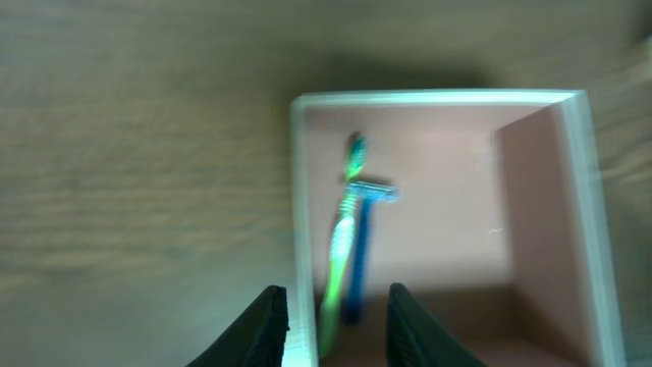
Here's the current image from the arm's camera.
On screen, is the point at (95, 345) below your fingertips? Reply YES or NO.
YES
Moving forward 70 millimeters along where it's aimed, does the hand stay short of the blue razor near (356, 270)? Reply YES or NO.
YES
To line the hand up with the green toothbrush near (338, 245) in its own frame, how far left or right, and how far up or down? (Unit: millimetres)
Right by 9 millimeters, down by 94 millimeters
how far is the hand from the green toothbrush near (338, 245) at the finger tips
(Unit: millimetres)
Approximately 180 millimeters
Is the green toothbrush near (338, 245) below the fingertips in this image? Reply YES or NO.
NO
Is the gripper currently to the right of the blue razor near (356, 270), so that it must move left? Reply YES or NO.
NO
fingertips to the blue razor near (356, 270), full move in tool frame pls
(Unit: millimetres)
Right by 24 millimeters, down by 116 millimeters, forward by 148 millimeters
